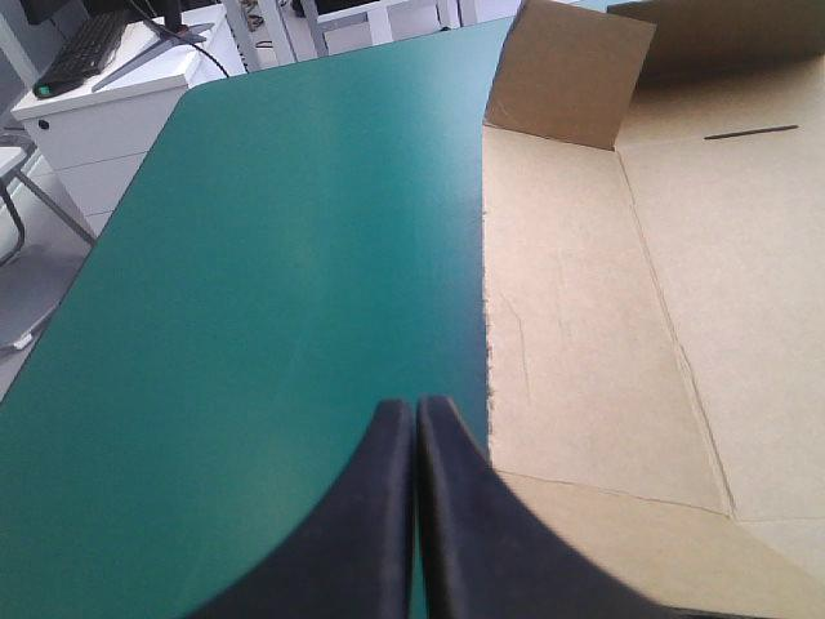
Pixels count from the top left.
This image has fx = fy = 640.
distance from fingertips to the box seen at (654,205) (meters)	0.33
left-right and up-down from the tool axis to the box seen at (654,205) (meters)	0.15 right, 0.03 down
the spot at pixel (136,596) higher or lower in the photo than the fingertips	lower
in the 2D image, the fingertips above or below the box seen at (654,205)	below
